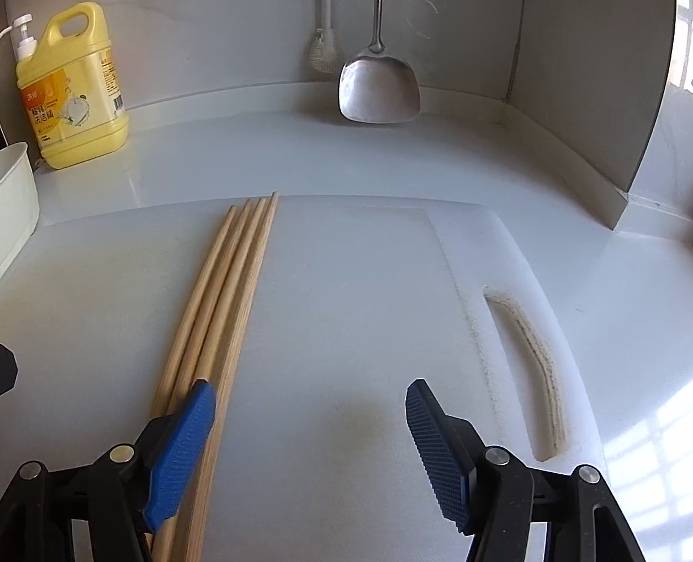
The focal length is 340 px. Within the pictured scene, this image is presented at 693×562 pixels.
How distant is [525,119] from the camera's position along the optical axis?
15.30 inches

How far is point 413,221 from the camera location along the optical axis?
0.216 m

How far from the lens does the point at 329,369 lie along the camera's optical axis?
13.8cm

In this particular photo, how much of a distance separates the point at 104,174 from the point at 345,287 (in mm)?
314

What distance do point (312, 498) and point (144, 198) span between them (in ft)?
0.861

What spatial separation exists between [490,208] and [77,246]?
0.321 meters

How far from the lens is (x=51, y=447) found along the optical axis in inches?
3.70

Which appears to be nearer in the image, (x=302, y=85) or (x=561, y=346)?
(x=561, y=346)

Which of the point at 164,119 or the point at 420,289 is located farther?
the point at 164,119

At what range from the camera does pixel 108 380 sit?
12.3 centimetres

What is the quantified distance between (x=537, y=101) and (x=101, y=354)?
53.5 cm

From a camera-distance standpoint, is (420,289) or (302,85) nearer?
(420,289)

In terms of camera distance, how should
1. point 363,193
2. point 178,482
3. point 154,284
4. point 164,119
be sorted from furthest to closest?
point 164,119 > point 363,193 > point 154,284 > point 178,482

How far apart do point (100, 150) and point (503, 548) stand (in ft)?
1.621

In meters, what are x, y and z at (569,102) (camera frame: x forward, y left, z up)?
(0.309, -0.278, 0.223)

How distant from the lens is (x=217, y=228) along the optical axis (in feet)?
0.661

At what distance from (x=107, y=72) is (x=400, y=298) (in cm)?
41.7

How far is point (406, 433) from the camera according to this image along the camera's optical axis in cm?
12.0

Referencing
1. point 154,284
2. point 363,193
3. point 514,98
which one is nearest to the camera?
point 154,284

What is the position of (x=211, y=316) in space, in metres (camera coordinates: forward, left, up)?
(0.147, 0.062, -0.016)

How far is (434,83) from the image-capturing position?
1.354ft

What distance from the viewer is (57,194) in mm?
269

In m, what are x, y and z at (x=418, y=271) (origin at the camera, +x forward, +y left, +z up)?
(0.184, -0.039, 0.006)
